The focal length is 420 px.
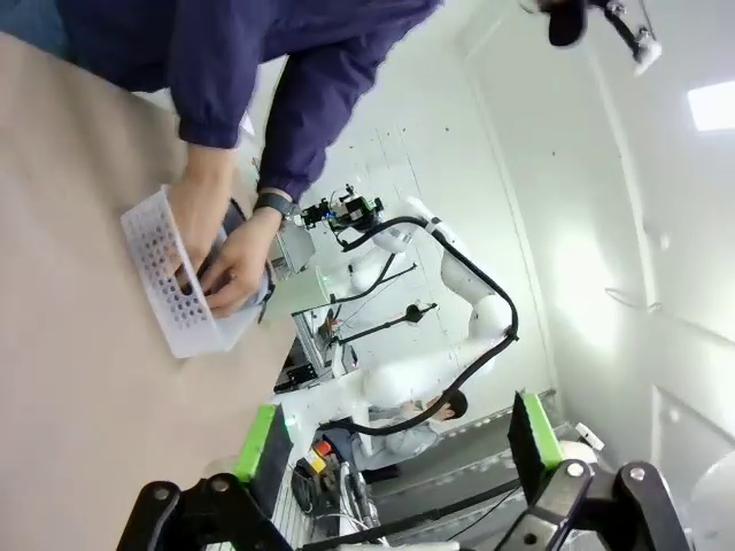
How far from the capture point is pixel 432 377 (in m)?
1.017

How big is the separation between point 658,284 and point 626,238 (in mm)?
324

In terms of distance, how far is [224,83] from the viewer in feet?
1.256

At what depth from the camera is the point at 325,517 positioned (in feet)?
3.425

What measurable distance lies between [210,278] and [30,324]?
0.280 metres

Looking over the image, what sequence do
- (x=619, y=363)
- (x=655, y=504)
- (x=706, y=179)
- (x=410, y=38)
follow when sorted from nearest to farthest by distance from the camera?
(x=655, y=504) < (x=706, y=179) < (x=619, y=363) < (x=410, y=38)

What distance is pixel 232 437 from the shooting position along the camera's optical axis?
554 mm

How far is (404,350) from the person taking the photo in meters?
3.611

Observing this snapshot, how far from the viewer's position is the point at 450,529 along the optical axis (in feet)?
7.808

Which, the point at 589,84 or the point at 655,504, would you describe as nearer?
the point at 655,504

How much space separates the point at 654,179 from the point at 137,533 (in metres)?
2.229

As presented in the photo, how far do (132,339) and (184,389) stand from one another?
107 mm

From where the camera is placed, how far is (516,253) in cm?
349.6

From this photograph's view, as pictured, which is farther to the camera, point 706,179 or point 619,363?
point 619,363

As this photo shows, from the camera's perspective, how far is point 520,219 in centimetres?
338.4

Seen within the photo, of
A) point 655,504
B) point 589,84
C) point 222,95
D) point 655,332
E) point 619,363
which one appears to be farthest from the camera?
point 619,363

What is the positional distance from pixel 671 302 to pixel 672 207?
1.770ft

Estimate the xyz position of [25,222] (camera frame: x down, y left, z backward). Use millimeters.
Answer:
(-52, 301, -275)

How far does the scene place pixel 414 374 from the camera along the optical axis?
1.011 meters

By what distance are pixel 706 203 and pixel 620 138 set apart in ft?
1.994

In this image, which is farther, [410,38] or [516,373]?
[516,373]

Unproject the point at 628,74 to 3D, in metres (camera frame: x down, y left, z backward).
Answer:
(-0.981, -1.232, -1.526)

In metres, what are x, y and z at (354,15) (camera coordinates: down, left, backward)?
(-0.389, 0.020, -0.524)
